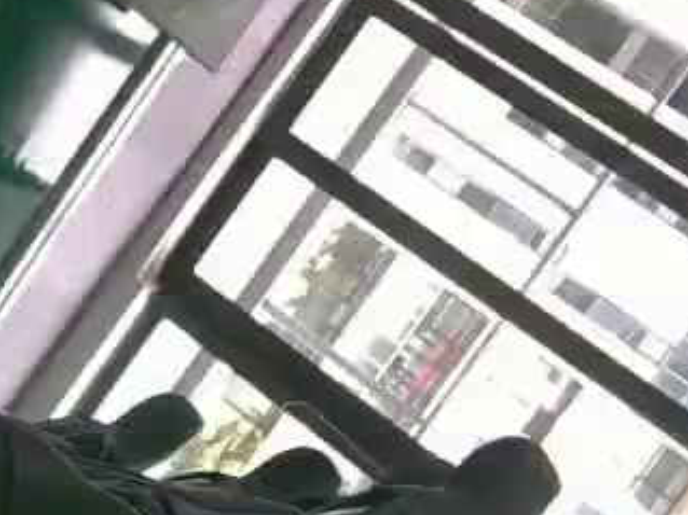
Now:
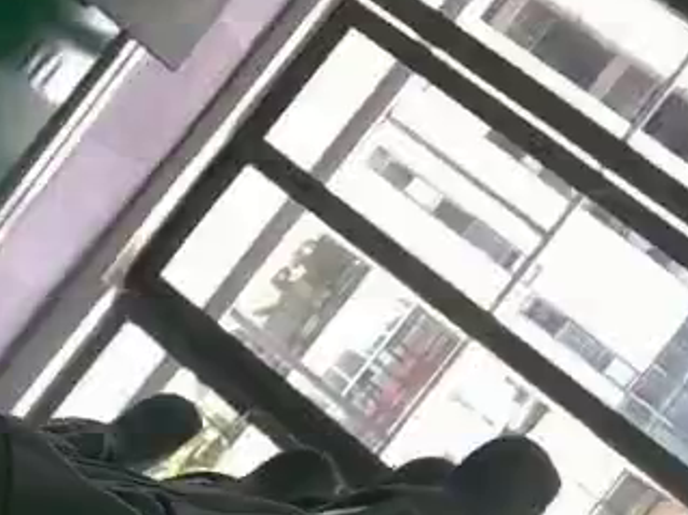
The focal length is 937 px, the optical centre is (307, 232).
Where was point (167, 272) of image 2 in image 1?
[199, 268]
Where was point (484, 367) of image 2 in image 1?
[517, 347]
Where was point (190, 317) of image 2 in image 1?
[223, 311]
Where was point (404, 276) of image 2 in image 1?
[432, 261]
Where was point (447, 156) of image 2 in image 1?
[469, 138]
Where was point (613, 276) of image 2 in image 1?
[642, 251]
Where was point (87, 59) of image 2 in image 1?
[122, 62]
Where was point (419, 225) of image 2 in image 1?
[444, 209]
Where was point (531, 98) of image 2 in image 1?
[552, 75]
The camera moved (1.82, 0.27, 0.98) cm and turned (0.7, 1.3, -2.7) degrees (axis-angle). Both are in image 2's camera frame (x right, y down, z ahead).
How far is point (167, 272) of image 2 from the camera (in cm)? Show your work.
Same point in image 1: (199, 268)
Lens distortion: small
Without the rotation = (199, 268) rotated by (-0.7, -1.3, 2.7) degrees = (175, 274)
Shift in x = 175 - 167 = 8 px, too small to triangulate
Estimated depth ≈ 259.1 cm
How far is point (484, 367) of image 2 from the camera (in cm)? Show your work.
Same point in image 1: (517, 347)
Lens distortion: small
Without the rotation = (517, 347) rotated by (-0.7, -1.3, 2.7) degrees = (489, 367)
Shift in x = 489 - 484 = 5 px, too small to triangulate
Estimated depth ≈ 237.3 cm
